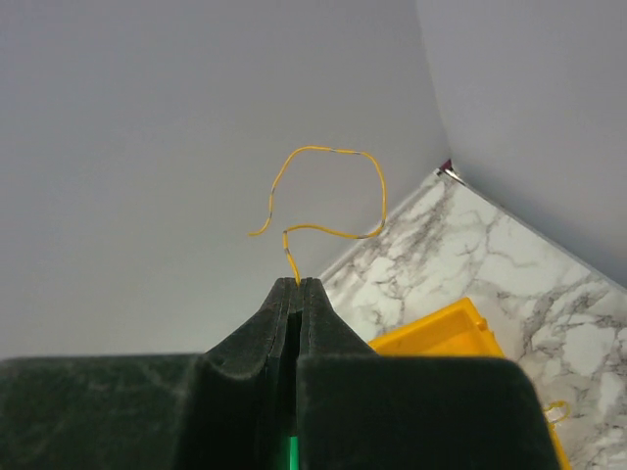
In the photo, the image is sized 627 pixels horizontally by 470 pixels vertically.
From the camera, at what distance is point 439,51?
16.40 inches

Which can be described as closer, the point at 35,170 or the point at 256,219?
the point at 35,170

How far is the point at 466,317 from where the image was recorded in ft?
1.283

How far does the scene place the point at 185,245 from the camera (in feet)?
1.381

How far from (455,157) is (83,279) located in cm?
50.3

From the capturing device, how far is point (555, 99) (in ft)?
1.090

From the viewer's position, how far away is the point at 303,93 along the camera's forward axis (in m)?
0.384

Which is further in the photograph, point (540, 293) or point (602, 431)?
point (540, 293)

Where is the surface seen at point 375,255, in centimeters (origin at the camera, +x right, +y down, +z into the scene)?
(8.5, 2.6, 55.0)

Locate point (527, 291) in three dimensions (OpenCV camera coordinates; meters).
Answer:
(0.245, 0.063, 0.442)

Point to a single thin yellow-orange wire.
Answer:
(384, 201)

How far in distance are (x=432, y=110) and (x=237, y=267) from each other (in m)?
0.324

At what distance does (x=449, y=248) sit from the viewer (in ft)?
1.668

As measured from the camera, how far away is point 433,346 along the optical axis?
444 millimetres

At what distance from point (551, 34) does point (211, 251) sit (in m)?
0.380

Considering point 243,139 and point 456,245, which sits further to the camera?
point 456,245

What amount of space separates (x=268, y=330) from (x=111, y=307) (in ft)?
1.293

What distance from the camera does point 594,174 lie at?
35.9 centimetres
